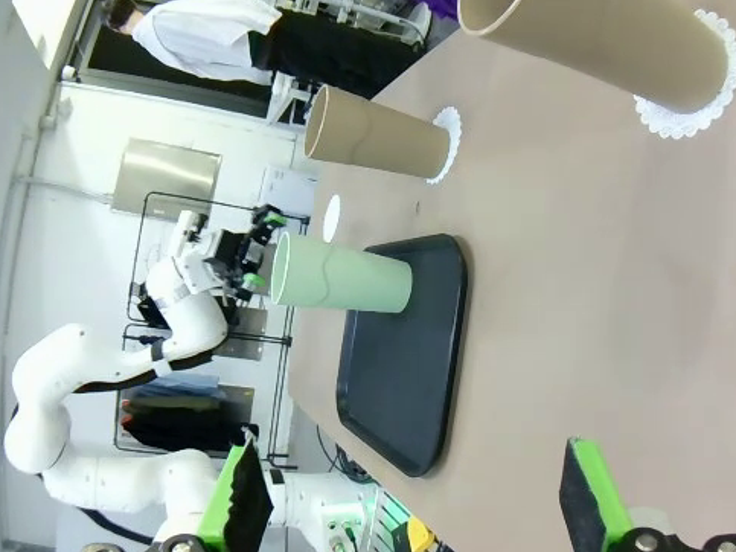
* **the point at x=203, y=26 depth (from camera):** 227 centimeters
* **d_depth(the point at x=98, y=77, the point at x=526, y=389):** 371 centimeters
* **the point at x=526, y=389 distance from the point at x=628, y=234:** 15 centimeters
* **d(the point at x=98, y=77, the point at x=261, y=406):** 311 centimeters
* **shallower of the point at x=23, y=542 and the point at x=628, y=234:** the point at x=628, y=234
